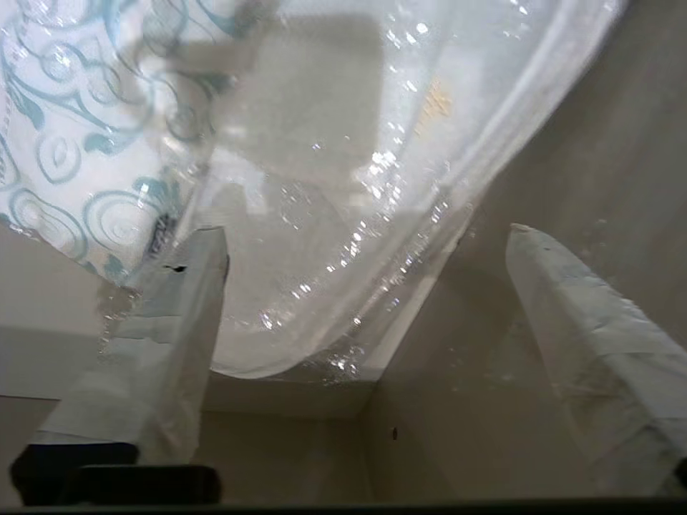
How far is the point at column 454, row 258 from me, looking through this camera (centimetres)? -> ~26.3 centimetres
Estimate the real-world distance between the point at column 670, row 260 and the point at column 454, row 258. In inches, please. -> ~4.7 inches
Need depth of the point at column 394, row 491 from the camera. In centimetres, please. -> ~29.1 centimetres
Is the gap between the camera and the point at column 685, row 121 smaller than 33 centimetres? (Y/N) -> Y
